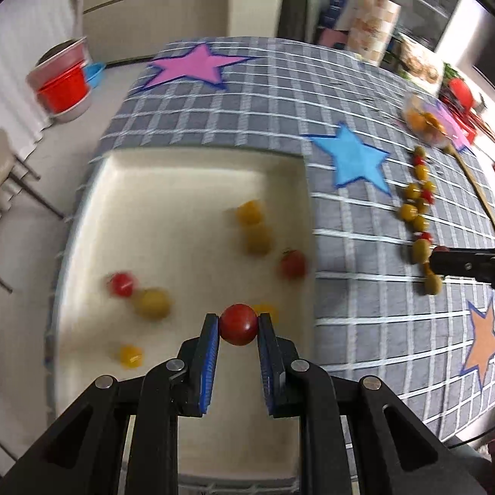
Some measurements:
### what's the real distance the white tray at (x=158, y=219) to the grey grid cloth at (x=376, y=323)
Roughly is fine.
0.23 m

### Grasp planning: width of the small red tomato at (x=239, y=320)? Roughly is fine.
0.02 m

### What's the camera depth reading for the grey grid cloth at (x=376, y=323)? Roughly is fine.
0.19 m

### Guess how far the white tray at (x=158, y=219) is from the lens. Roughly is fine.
0.21 m

